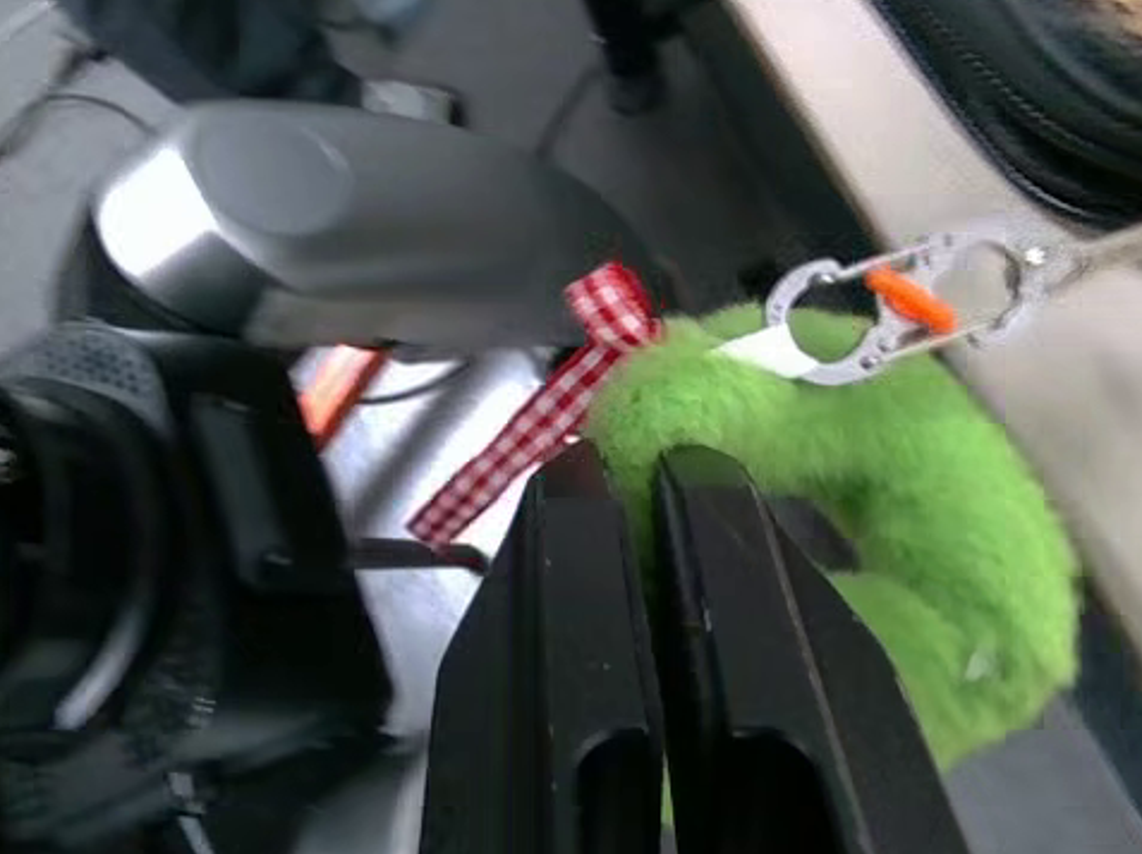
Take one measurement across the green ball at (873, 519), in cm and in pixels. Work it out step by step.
Actual size ≈ 5.9 cm
Opposite edges: (632, 356), (1078, 657)
Apparent size = sqrt((1078 - 632)^2 + (657 - 356)^2) = 538 px
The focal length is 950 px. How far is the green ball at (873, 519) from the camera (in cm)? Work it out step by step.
Depth = focal length * actual size / apparent size = 950 * 5.9 / 538 = 10.4 cm
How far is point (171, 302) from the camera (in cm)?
28.3
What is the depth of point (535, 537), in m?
0.077
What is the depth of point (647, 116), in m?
0.985
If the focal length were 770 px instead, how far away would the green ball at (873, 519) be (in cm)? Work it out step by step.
Depth = focal length * actual size / apparent size = 770 * 5.9 / 538 = 8.4 cm
